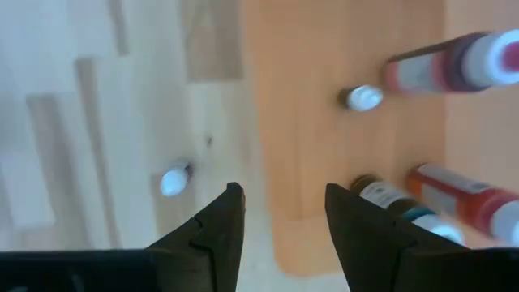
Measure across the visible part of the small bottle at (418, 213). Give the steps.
Physical size: about 9.6 cm
Opposite edges: (356, 179), (463, 238)
Apparent size = sqrt((463 - 356)^2 + (238 - 179)^2) = 122 px
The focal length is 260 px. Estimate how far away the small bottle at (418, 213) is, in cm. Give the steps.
Distance from the camera = focal length * physical size / apparent size = 260 * 9.6 / 122 = 20.5 cm
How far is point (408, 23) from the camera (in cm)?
22.1
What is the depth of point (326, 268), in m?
0.260
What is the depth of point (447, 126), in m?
0.241
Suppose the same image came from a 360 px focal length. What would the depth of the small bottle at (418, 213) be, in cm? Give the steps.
Distance from the camera = focal length * physical size / apparent size = 360 * 9.6 / 122 = 28.3 cm
